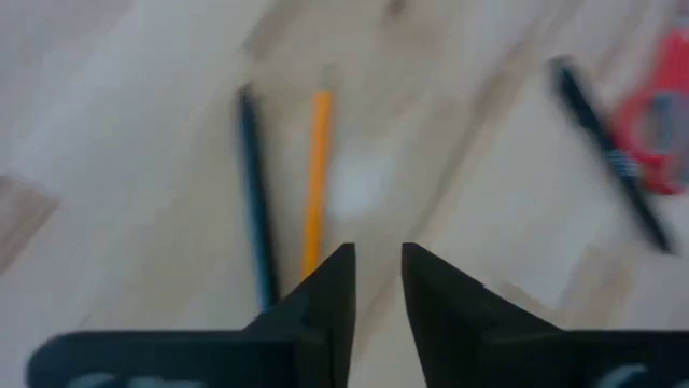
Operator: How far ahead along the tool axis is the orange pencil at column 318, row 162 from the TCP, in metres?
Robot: It's 0.064 metres.
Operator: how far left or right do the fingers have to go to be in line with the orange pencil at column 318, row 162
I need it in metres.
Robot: Probably 0.024 metres to the left.
